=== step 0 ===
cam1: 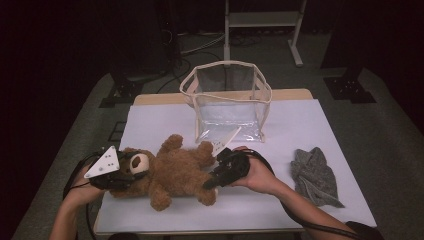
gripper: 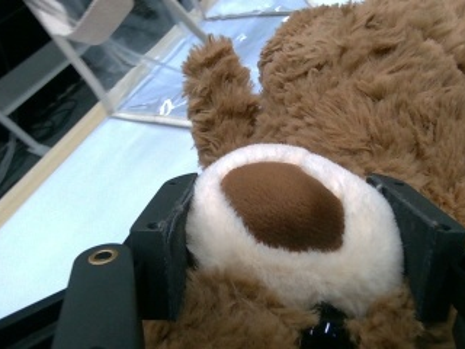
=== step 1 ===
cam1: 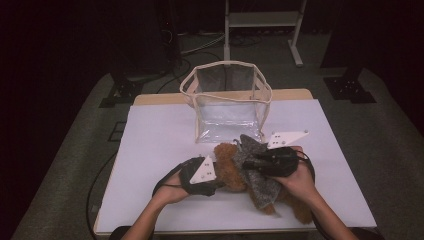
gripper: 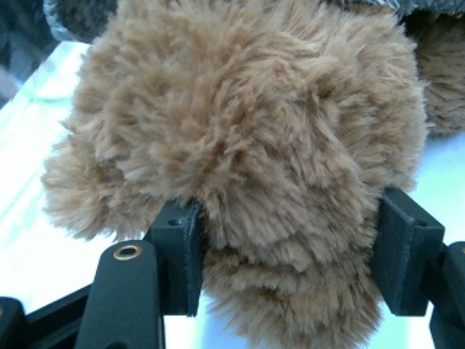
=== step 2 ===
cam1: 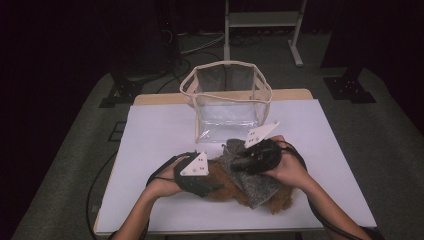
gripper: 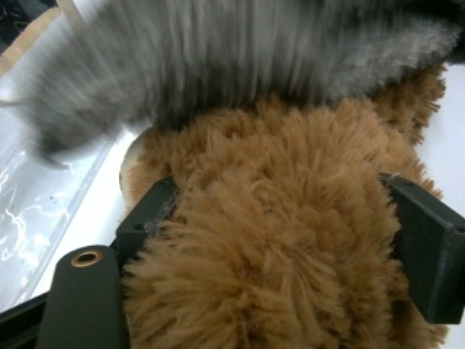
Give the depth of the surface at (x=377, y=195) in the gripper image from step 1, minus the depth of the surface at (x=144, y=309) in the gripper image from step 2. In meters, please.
0.021 m.
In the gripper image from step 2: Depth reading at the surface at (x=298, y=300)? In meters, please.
0.064 m.
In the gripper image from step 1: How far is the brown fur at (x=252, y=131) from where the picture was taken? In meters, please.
0.077 m.
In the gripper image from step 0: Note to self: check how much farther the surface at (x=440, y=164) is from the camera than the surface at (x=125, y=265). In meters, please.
0.040 m.
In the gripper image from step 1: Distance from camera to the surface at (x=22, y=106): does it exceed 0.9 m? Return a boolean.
False
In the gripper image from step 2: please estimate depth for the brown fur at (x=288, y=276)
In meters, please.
0.065 m.
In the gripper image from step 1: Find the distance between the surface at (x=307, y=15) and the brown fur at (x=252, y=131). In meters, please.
0.039 m.
